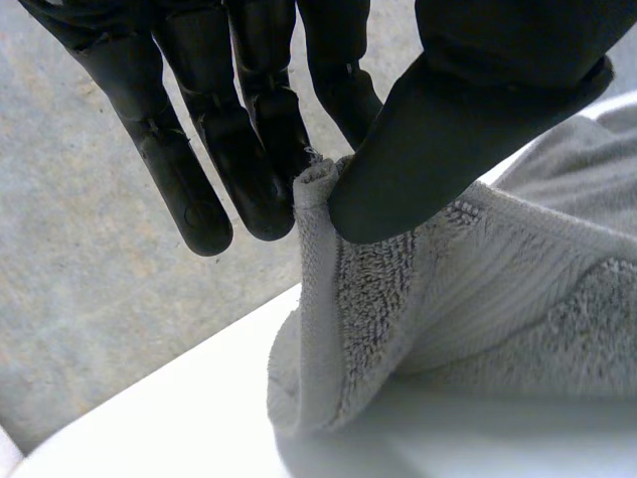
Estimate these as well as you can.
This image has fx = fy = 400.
How far is the spot at pixel (206, 415) from where the picture was taken? Measure in centimeters. No need to be exact.

Approx. 40cm.

How far is the spot at pixel (3, 227) from where the picture was taken? Measure in centimeters. No need to be exact.

Approx. 54cm.

How far is the spot at pixel (61, 418) from where the picture was taken? Measure in centimeters. No need to be exact.

Approx. 56cm.

How far is the spot at pixel (61, 425) from where the picture was taken? Measure in centimeters. No need to be exact.

Approx. 56cm.

How far is the spot at pixel (37, 173) from where the picture was taken? Measure in centimeters. No need to be exact.

Approx. 55cm.

